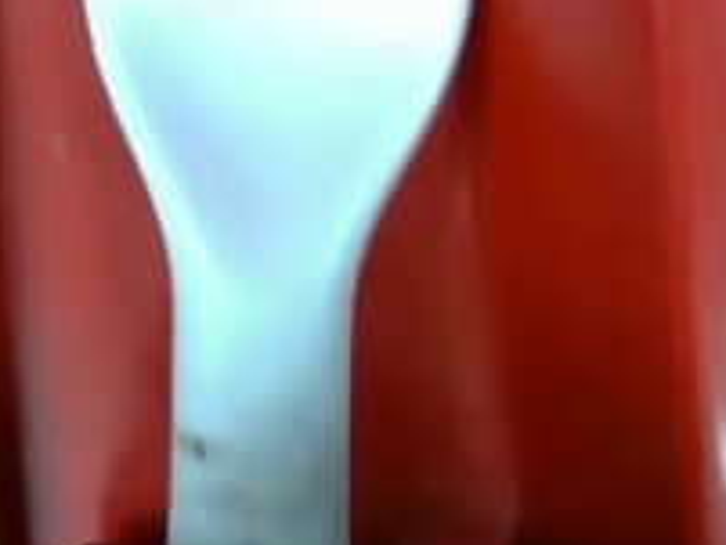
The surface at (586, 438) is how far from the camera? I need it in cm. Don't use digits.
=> Nine centimetres
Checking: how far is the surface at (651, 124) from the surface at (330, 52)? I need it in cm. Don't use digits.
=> Two centimetres
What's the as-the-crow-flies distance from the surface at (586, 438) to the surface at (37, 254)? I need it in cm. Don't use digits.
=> Four centimetres
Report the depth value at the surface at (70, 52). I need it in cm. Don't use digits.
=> Eight centimetres
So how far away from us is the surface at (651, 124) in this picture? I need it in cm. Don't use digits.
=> Eight centimetres
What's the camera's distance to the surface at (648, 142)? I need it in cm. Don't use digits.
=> Eight centimetres
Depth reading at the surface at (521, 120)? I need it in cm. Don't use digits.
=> Eight centimetres
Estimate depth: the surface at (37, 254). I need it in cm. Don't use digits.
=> Nine centimetres
